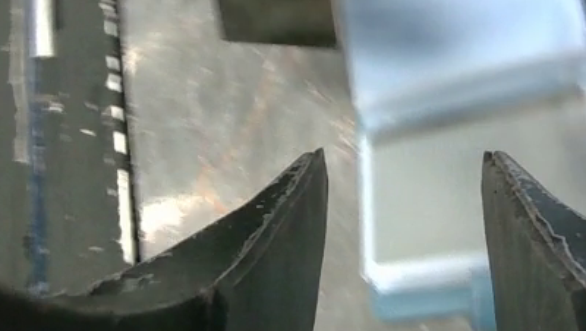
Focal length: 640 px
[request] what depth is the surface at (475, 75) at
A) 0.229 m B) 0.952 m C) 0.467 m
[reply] A
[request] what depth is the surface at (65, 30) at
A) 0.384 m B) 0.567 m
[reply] A
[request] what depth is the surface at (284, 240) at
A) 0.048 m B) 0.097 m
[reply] B
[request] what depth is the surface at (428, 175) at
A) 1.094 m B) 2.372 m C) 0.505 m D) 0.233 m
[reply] D
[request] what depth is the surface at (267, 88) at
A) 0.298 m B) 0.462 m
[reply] A
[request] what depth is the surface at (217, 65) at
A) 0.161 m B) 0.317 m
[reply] B
